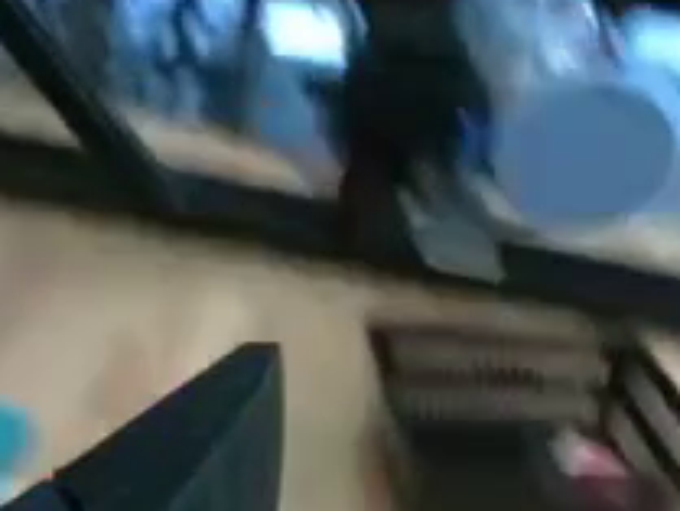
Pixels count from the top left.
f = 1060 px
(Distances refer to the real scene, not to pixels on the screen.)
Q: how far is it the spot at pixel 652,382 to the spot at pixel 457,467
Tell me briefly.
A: They're about 12.9 cm apart.
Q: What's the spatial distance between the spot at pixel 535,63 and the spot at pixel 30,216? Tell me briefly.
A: About 47.2 cm, straight-line.
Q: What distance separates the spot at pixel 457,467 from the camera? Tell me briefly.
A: Around 48.2 cm.
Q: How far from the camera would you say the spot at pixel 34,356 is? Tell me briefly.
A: That's 53.2 cm.
